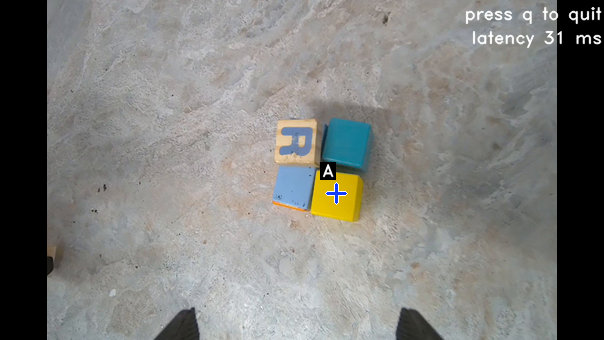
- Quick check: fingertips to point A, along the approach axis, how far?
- 10.7 cm from the fingertips.
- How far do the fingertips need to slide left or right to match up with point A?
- 3.1 cm to the right or so.
